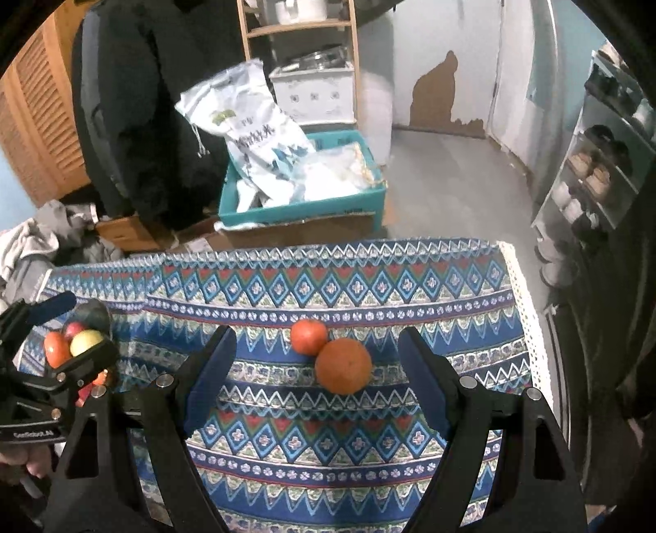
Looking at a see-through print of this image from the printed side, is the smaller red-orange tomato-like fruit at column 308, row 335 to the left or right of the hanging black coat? right
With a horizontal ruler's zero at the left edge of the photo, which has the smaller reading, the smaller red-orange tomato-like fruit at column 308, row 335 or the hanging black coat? the hanging black coat
